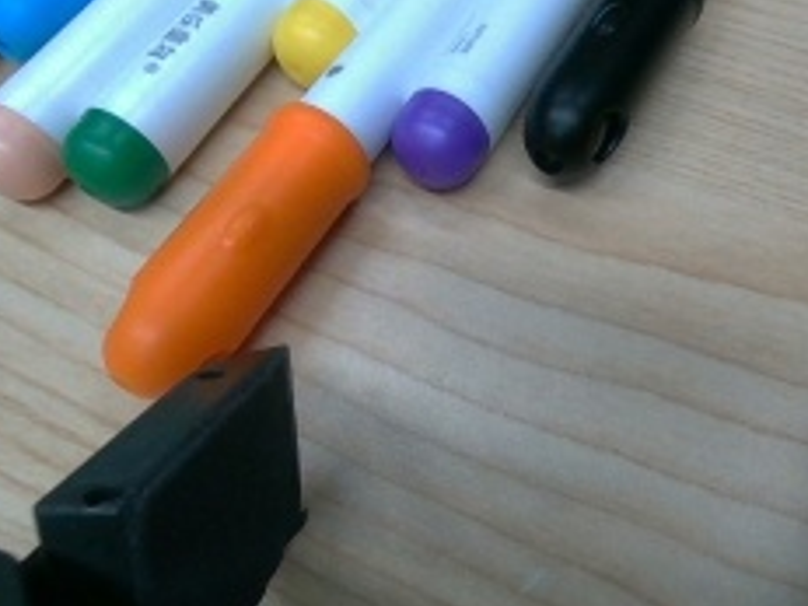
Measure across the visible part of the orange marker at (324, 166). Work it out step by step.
Real size ≈ 1.6 cm
Edge pixels: (271, 120), (355, 194)
Apparent size = √((355 - 271)² + (194 - 120)²) = 112 px
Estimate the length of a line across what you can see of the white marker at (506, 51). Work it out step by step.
Real size ≈ 1.4 cm
Edge pixels: (467, 24), (536, 72)
Apparent size = √((536 - 467)² + (72 - 24)²) = 84 px
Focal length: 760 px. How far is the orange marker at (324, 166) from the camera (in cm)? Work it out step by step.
Distance = focal length × real size / apparent size = 760 × 1.6 / 112 = 10.9 cm
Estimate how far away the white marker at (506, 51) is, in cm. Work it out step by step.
Distance = focal length × real size / apparent size = 760 × 1.4 / 84 = 12.7 cm
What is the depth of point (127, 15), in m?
0.12
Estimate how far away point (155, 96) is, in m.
0.12
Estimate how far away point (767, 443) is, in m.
0.11
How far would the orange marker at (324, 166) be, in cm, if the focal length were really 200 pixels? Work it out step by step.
Distance = focal length × real size / apparent size = 200 × 1.6 / 112 = 2.9 cm
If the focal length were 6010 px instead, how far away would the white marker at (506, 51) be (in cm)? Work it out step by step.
Distance = focal length × real size / apparent size = 6010 × 1.4 / 84 = 100.2 cm
